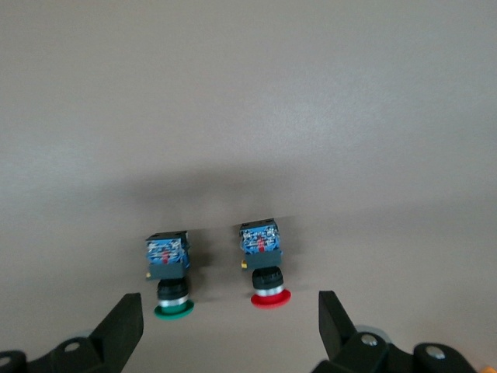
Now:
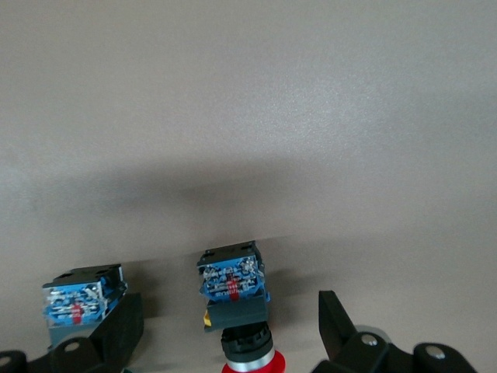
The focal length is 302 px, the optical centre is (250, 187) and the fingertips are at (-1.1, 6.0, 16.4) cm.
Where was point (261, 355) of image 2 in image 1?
[276, 285]
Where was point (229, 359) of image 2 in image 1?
[256, 288]
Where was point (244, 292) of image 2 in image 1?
[267, 247]
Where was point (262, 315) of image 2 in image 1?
[277, 262]
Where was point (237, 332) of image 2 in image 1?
[262, 272]
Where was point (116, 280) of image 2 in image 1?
[185, 240]
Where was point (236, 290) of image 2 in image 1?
[262, 245]
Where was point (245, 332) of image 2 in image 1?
[267, 271]
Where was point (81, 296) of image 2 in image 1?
[168, 247]
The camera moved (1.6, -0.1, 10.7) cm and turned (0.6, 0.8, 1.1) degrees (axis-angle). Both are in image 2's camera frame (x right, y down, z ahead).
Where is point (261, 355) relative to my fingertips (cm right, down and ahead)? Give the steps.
Match in image 1: (276, 285)
Lens distortion: small
With the camera's turn undone = (276, 285) rotated by (-0.6, -0.8, -1.1) degrees = (274, 288)
Parallax in y = 288 - 355 = -67 px
Pixels from centre = 288 - 187 = 101 px
Depth = (focal length * move down - pixels from centre * move ahead) / parallax = (302 * (-0.1) - 101 * 10.7) / (-67) = (-30.2 - 1080.7) / (-67) = -1110.9 / (-67) = 16.6 cm
Right of the camera = (x - centre x) * depth / focal length = (261 - 250) * 16.6 / 302 = 0.6 cm
Down from the camera = (y - centre y) * depth / focal length = (355 - 187) * 16.6 / 302 = 9.2 cm
From the fingertips = (right, down, depth) - fingertips = (0.6, 9.2, 16.6) - (-1.1, 6.0, 16.4) = (1.7, 3.2, 0.2) cm
Between the fingers? no
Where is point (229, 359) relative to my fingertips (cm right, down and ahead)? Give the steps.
Match in image 1: (256, 288)
Lens distortion: small
With the camera's turn undone = (256, 288) rotated by (-0.6, -0.8, -1.1) degrees = (254, 291)
Parallax in y = 291 - 359 = -68 px
Pixels from centre = 291 - 187 = 104 px
Depth = (focal length * move down - pixels from centre * move ahead) / parallax = (302 * (-0.1) - 104 * 10.7) / (-68) = (-30.2 - 1112.8) / (-68) = -1143 / (-68) = 16.8 cm
Right of the camera = (x - centre x) * depth / focal length = (229 - 250) * 16.8 / 302 = -1.2 cm
Down from the camera = (y - centre y) * depth / focal length = (359 - 187) * 16.8 / 302 = 9.6 cm
From the fingertips = (right, down, depth) - fingertips = (-1.2, 9.6, 16.8) - (-1.1, 6.0, 16.4) = (-0.1, 3.6, 0.4) cm
Between the fingers? no
